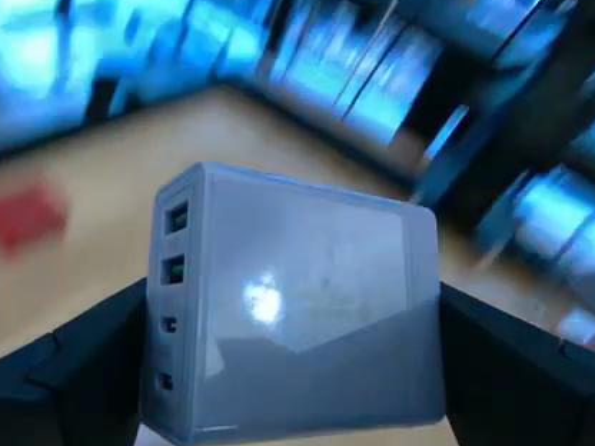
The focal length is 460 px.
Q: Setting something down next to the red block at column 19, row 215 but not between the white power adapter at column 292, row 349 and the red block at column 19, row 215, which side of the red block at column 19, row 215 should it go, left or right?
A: left
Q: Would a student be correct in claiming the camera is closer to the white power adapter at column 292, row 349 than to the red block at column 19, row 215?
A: yes
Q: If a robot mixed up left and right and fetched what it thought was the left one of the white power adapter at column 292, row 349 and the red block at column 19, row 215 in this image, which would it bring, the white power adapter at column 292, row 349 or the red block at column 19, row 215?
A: the white power adapter
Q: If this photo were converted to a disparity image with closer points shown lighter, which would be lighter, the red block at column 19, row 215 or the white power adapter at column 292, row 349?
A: the white power adapter
